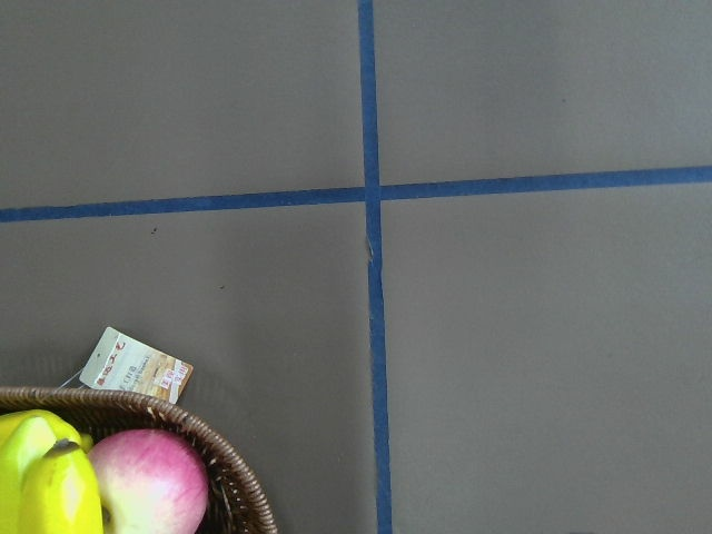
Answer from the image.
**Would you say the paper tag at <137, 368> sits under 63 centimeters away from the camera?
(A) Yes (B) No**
A

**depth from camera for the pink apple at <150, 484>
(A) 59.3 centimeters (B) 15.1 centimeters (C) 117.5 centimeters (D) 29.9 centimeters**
D

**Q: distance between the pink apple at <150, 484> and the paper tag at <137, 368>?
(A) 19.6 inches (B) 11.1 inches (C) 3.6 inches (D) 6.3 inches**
C

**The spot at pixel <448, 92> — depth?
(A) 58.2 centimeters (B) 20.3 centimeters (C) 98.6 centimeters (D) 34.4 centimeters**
D

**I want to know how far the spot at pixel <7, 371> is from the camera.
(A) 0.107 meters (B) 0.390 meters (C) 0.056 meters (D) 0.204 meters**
B

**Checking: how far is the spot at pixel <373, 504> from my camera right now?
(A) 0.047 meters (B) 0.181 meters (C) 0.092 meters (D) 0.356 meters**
D

